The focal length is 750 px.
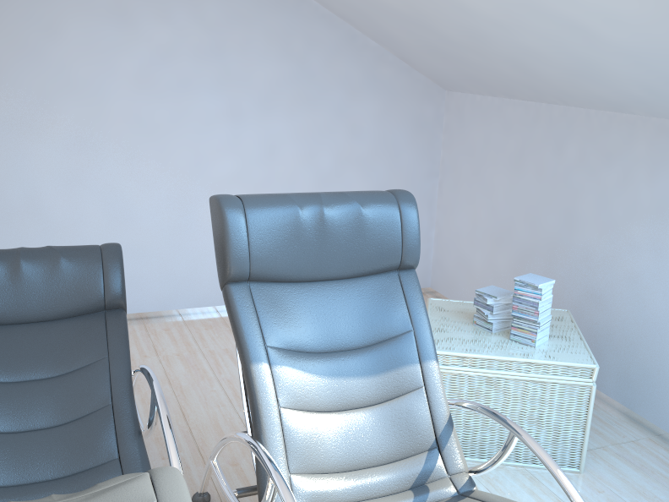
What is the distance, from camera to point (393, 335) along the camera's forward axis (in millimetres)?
2591

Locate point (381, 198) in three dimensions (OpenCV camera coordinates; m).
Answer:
(0.17, -0.19, 2.69)

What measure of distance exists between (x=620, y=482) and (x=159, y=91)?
3.32 metres

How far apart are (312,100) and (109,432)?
2964 mm

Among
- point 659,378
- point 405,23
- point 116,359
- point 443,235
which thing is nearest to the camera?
point 116,359

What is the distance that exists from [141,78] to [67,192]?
32.0 inches

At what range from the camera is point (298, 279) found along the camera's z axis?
2.58 metres

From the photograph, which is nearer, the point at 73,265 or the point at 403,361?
the point at 403,361

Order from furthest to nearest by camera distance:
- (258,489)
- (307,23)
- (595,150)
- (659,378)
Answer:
(307,23)
(595,150)
(659,378)
(258,489)

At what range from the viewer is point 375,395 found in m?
2.50

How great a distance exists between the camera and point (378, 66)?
5063 mm

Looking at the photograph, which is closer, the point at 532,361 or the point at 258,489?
the point at 258,489

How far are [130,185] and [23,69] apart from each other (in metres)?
0.88

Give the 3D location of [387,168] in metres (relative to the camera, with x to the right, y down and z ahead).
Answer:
(0.37, -0.58, 5.28)

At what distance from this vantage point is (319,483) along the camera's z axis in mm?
2303

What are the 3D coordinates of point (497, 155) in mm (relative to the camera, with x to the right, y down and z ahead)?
(1041, -605, 4752)

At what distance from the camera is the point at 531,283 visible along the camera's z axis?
10.7ft

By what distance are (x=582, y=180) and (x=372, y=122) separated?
5.36ft

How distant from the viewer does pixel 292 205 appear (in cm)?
254

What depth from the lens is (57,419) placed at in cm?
256

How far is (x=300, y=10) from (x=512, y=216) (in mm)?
1869

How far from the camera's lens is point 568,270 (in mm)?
4185

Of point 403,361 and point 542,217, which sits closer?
point 403,361
